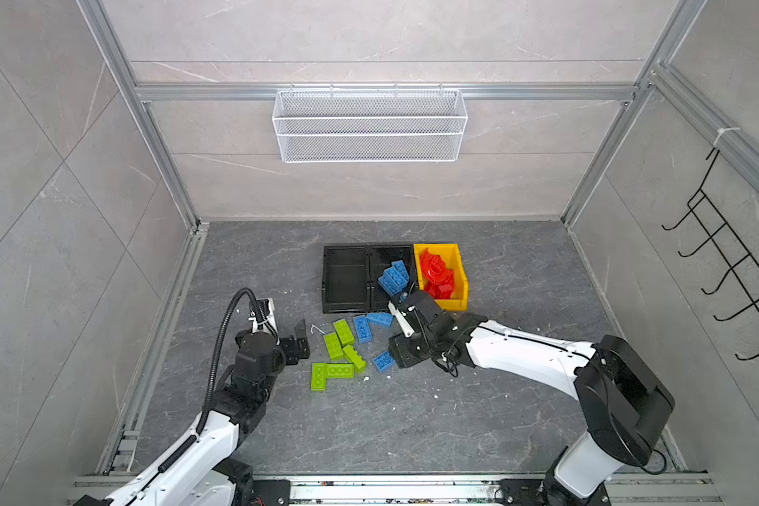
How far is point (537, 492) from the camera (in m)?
0.76
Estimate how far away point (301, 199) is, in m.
1.21
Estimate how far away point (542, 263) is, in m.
1.13
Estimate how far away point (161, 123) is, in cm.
101.5
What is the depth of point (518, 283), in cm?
109.0
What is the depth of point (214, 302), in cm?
104.3
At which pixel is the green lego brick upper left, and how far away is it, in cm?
(335, 351), 93.5 cm
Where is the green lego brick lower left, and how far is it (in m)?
(318, 370), 0.920 m
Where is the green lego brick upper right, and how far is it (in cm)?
(344, 334), 95.9 cm
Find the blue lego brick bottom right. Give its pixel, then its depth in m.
(399, 266), 1.085 m
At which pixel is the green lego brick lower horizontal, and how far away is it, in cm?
(332, 370), 91.4 cm
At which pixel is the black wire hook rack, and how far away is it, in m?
(712, 228), 0.767 m
